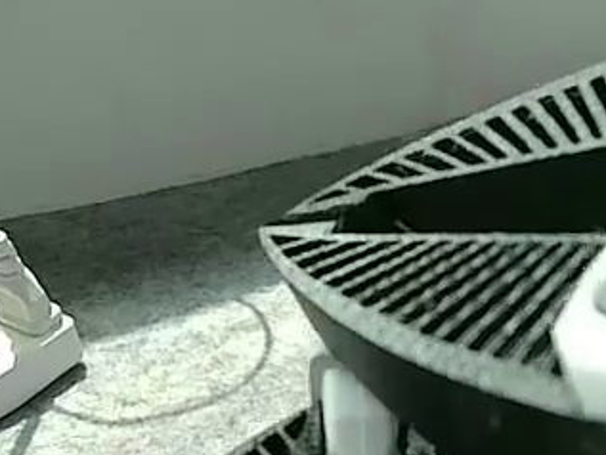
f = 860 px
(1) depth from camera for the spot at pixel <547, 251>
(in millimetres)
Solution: 92
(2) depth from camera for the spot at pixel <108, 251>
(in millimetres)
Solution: 410
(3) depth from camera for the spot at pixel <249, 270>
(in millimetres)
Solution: 393
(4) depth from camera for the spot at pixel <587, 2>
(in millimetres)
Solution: 562
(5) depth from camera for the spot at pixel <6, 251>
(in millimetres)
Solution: 301
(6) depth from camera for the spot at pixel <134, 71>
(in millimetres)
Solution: 435
